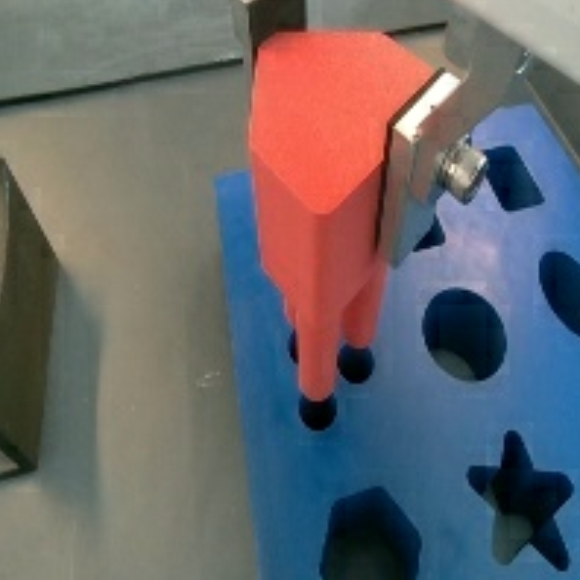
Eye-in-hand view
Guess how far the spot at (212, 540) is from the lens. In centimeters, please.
24.9 centimeters
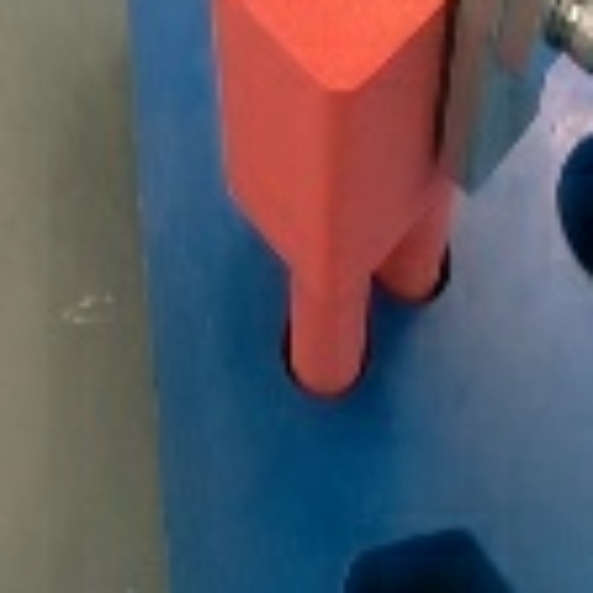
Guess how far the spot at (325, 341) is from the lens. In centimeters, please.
16.3 centimeters
